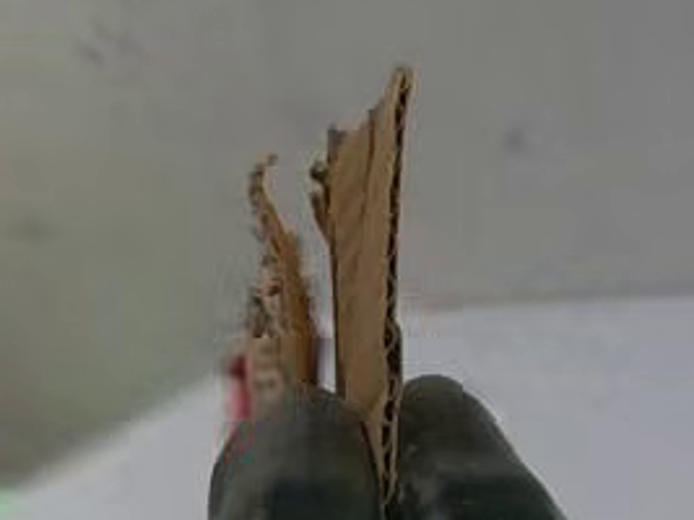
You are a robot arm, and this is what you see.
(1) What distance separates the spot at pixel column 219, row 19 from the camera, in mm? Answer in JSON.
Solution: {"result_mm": 886}
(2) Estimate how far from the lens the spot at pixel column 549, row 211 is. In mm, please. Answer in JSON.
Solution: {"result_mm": 849}
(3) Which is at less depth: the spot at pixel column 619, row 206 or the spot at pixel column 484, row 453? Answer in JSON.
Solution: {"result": "spot at pixel column 484, row 453"}
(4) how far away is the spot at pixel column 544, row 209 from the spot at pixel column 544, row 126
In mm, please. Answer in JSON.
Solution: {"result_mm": 64}
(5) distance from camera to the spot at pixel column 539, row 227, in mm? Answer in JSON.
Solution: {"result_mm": 852}
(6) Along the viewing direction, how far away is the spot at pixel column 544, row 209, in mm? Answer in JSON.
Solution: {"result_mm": 849}
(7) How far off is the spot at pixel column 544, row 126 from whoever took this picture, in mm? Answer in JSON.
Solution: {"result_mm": 842}
